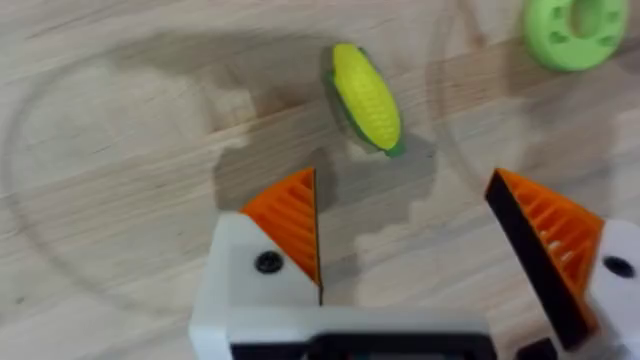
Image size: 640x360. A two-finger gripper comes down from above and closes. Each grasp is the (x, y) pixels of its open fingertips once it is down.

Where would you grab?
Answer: [[330, 111], [392, 81]]

